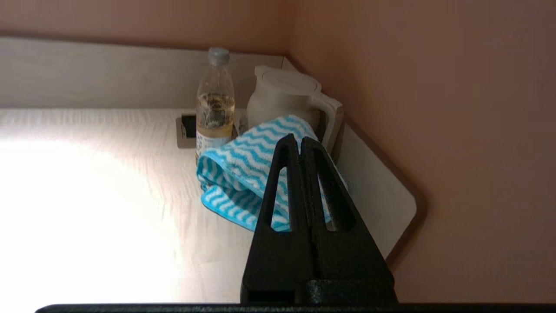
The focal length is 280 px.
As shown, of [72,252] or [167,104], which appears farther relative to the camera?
[167,104]

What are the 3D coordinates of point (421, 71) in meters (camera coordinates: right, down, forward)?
(0.180, -0.109, 0.353)

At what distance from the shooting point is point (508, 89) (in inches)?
10.44

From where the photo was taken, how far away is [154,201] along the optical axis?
472 mm

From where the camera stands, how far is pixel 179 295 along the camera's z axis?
35.8 cm

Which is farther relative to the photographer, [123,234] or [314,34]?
[314,34]

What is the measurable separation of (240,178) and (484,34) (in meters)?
0.343

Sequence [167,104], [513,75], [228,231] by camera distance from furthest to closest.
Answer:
1. [167,104]
2. [228,231]
3. [513,75]

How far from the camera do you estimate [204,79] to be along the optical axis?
0.448 m

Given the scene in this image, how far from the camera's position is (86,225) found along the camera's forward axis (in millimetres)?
414

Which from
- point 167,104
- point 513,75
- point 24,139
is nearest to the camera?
point 513,75

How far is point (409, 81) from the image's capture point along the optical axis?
0.370 metres

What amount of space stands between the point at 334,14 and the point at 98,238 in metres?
0.541

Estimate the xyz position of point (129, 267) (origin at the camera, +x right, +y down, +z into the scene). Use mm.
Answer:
(-203, 147, 375)

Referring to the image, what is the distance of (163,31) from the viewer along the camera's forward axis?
62.1 cm

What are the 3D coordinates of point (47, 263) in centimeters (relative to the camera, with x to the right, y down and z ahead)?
(-30.2, 13.7, 36.2)

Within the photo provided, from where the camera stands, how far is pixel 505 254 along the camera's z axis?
10.94 inches

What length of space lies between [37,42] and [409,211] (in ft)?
2.417

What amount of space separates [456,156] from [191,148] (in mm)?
486

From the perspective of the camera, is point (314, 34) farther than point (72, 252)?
Yes

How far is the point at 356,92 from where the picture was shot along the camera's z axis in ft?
1.553

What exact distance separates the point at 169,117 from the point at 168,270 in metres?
0.411

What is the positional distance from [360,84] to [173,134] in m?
0.416
